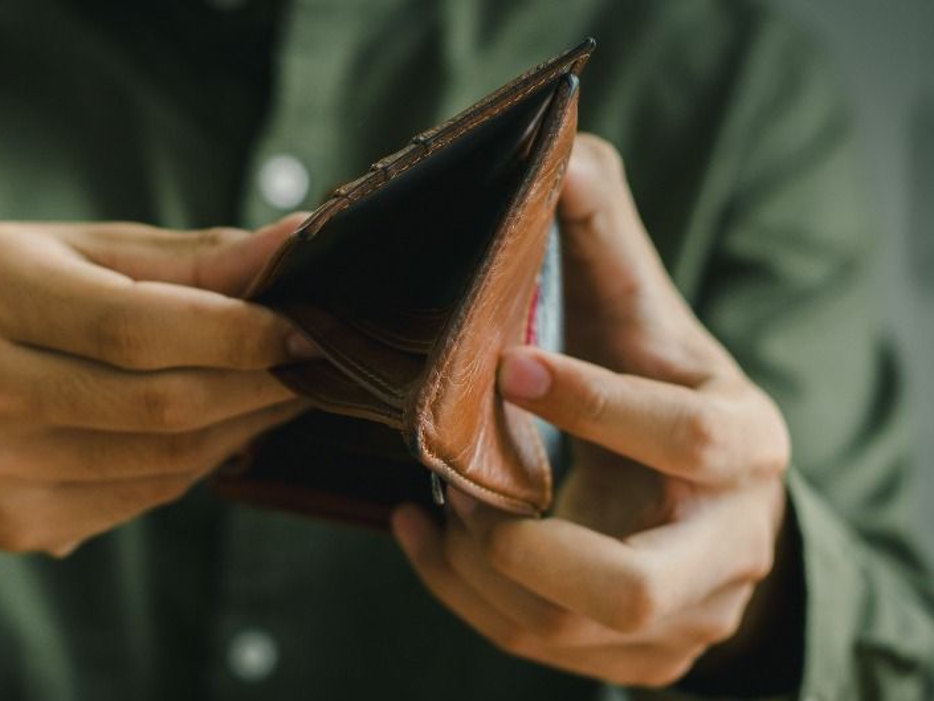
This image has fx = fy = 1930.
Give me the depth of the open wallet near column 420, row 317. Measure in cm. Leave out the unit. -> 50.7
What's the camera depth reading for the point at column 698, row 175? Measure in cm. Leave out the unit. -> 71.2
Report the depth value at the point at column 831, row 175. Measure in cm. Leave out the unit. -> 79.9
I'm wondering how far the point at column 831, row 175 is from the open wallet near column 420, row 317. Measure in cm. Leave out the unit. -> 36.2
